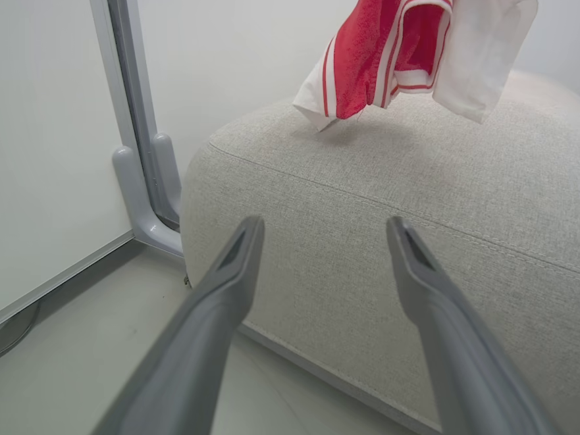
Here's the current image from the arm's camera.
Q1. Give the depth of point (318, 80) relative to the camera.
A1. 33.4 centimetres.

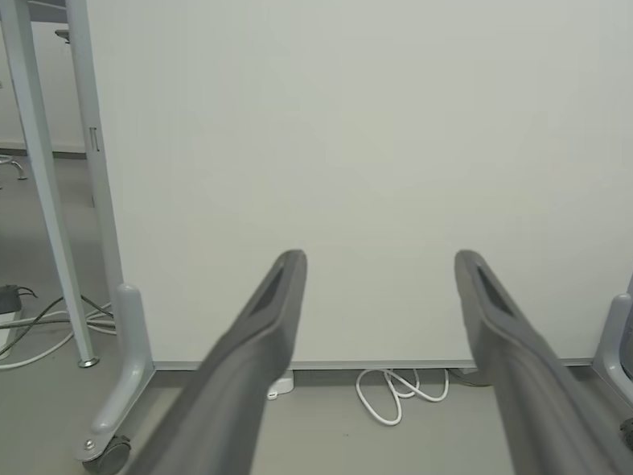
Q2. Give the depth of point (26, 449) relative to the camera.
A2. 73.5 centimetres.

